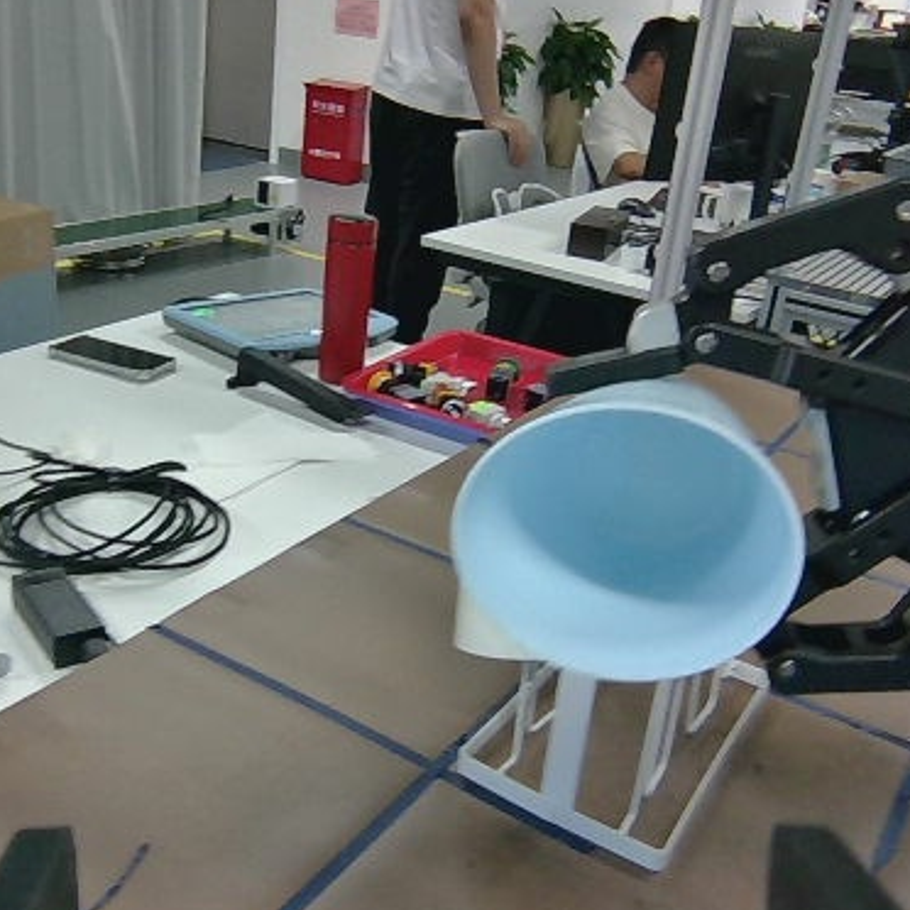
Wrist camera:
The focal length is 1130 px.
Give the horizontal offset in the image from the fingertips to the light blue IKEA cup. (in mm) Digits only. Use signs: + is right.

65

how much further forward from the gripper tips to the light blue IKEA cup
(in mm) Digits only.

164

